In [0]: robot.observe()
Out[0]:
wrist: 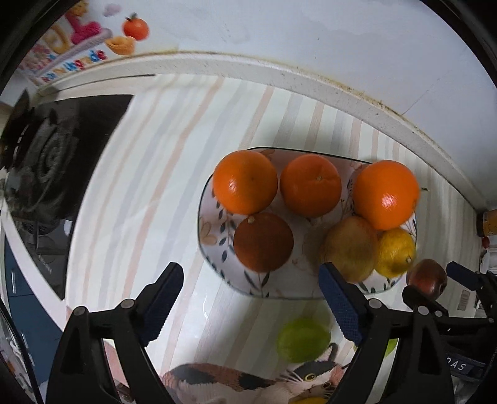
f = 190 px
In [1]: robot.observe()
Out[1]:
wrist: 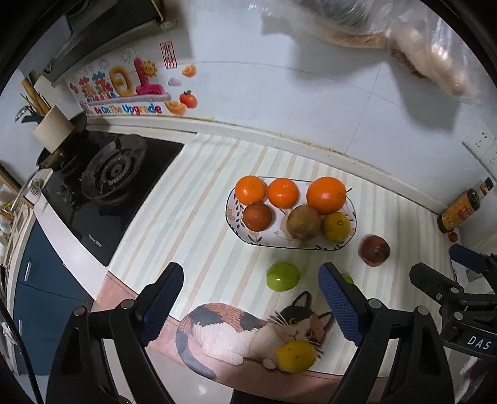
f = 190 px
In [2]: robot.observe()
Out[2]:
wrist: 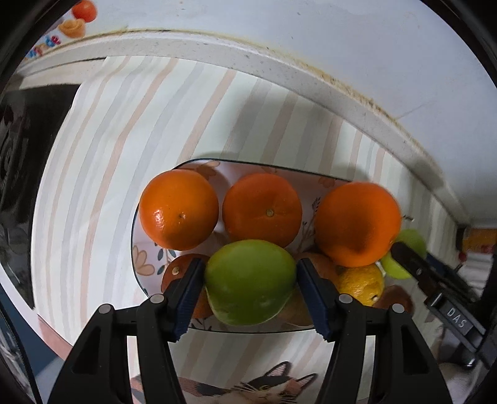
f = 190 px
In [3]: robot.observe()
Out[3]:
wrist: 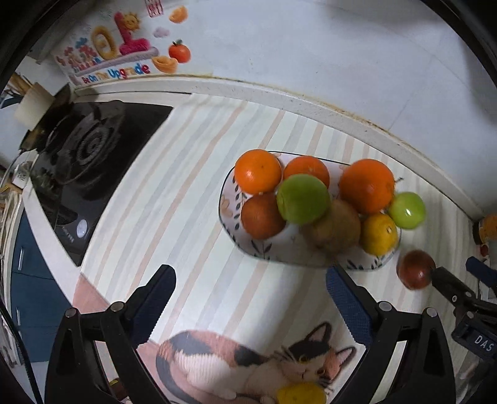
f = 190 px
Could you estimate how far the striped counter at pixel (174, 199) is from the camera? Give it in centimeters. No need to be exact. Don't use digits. Twenty-nine centimetres.
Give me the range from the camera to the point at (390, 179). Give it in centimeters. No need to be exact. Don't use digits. Twenty centimetres.
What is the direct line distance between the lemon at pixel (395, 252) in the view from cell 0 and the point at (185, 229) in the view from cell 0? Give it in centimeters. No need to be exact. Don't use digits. Twenty-four centimetres.
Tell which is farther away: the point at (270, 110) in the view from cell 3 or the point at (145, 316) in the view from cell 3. The point at (270, 110) in the view from cell 3.
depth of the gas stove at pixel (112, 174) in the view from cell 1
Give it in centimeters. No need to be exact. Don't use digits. Forty-six centimetres.
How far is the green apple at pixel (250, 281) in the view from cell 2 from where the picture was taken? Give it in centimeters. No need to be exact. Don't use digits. Nine centimetres.
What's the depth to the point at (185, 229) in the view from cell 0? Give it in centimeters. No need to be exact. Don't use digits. Twenty-two centimetres.
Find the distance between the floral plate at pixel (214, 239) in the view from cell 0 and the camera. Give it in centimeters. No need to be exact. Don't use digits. Nineteen centimetres.
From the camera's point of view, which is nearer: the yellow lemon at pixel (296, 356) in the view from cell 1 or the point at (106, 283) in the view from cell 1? The yellow lemon at pixel (296, 356) in the view from cell 1.
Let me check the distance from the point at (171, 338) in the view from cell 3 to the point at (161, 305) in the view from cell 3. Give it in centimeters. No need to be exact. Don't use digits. Twenty centimetres.
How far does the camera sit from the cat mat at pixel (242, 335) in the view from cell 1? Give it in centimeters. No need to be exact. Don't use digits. Twenty-nine centimetres.
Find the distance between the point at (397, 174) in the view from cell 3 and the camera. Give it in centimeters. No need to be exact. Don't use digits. Twenty-nine centimetres.
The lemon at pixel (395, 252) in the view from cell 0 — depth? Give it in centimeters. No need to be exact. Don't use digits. Fifteen centimetres.
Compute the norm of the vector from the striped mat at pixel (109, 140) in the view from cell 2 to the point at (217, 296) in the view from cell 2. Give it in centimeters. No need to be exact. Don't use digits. Twenty-one centimetres.
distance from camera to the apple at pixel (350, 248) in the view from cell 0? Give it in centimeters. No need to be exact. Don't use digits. Fifteen centimetres.
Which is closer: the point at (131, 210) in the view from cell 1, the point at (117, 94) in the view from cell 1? The point at (131, 210) in the view from cell 1.
